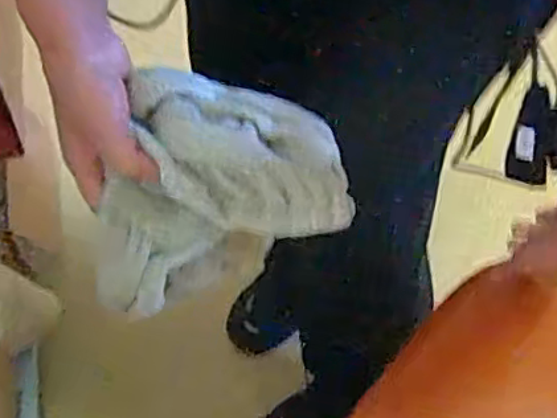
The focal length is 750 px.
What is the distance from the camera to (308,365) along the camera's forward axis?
3.370ft

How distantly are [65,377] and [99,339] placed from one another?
6.6 cm

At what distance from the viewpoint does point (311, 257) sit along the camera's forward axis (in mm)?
1070

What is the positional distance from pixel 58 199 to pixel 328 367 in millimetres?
442

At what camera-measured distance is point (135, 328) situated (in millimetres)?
1042

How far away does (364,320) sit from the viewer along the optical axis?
1.026 metres

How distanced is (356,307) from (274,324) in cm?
11.8

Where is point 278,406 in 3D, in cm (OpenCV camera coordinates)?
(0.0, 26.6, 101.2)

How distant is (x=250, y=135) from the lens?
507 millimetres

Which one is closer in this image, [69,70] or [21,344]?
[69,70]

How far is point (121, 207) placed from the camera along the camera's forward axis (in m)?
0.503

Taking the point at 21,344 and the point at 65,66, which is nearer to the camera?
the point at 65,66

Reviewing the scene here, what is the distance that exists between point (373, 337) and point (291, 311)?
0.123 m

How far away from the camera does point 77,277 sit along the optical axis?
1.056m

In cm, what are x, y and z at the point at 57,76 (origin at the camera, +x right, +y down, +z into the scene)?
(-13.9, -8.4, 48.2)

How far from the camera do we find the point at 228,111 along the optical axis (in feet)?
1.663

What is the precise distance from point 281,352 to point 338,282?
125mm

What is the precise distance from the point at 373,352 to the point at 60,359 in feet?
1.362

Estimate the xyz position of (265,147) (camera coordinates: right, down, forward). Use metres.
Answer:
(-0.009, -0.042, 0.510)

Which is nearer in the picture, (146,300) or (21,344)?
(146,300)

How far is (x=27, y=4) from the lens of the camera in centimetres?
46.6
